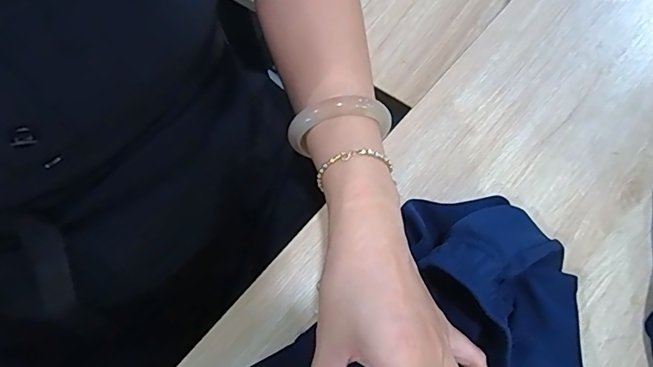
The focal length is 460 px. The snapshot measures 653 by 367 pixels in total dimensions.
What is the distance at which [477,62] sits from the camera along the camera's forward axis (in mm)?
417

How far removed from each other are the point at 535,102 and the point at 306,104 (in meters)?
0.222

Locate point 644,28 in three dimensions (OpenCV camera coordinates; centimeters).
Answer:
(30.9, -15.1, 42.2)

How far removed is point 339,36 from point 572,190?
228 millimetres

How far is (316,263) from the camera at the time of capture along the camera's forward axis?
363 mm

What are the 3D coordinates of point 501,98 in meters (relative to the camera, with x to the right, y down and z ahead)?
(0.159, -0.076, 0.402)

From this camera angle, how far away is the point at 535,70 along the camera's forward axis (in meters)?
0.415

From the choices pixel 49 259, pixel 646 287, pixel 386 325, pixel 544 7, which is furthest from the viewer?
pixel 544 7

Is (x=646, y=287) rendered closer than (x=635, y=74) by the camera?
Yes

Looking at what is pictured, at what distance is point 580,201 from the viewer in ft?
1.199

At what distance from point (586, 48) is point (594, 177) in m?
0.132

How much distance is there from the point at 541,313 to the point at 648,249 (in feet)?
0.394

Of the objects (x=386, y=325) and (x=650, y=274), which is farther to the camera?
(x=650, y=274)

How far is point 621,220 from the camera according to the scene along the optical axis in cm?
35.7

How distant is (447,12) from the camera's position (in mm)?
490

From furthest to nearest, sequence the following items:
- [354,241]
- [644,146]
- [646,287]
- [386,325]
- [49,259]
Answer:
[644,146] > [646,287] > [49,259] > [354,241] > [386,325]

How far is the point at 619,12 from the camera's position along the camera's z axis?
43.0cm

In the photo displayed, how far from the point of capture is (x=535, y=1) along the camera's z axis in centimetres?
43.9

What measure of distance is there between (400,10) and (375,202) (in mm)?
304

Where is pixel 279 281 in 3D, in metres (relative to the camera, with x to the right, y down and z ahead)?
(-0.035, 0.077, 0.361)

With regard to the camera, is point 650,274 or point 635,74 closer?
point 650,274

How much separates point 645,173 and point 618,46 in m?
0.130

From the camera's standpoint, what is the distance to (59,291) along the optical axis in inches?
11.98
